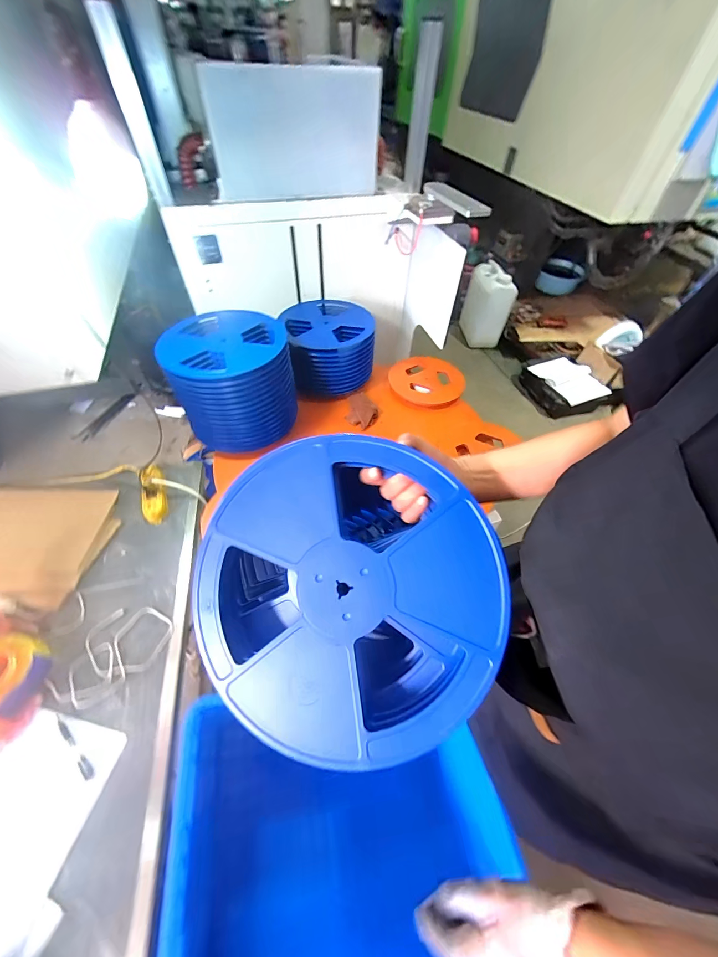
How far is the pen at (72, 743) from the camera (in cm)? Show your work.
Edge pixels: (57, 715), (90, 779)
Actual span across the view ~ 13.5 cm
Apparent span = sqrt((90 - 57)**2 + (779 - 715)**2) = 72 px
Focal length ~ 340 px
Depth = focal length * actual span / apparent span = 340 * 13.5 / 72 = 63.8 cm
